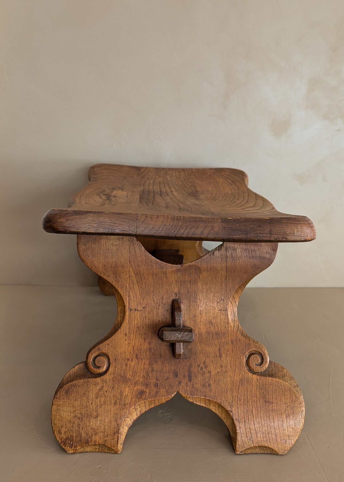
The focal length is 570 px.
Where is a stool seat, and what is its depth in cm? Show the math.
Pixel: (175, 206)
Endpoints: (50, 210), (312, 223)
Apparent span = sqrt((312 - 50)**2 + (223 - 210)**2) = 262 px
True span ~ 42.0 cm
Depth = focal length * true span / apparent span = 570 * 42.0 / 262 = 91.4 cm
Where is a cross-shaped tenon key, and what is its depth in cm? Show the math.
Pixel: (176, 331)
Endpoints: (175, 298), (177, 357)
Apparent span = sqrt((177 - 175)**2 + (357 - 298)**2) = 59 px
True span ~ 8.6 cm
Depth = focal length * true span / apparent span = 570 * 8.6 / 59 = 83.1 cm
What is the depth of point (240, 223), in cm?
79.0
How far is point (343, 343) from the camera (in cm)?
117.6
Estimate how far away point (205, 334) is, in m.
0.860
